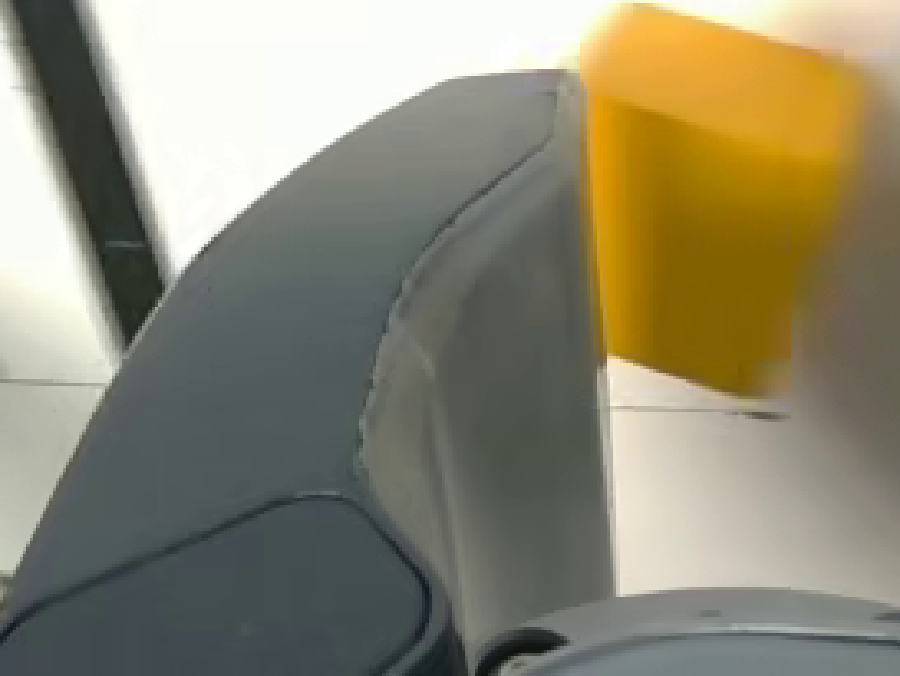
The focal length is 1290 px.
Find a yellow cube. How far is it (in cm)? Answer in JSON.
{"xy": [723, 133], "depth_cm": 17.2}
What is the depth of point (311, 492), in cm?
7.6
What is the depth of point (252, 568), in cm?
7.2
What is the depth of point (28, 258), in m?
0.269
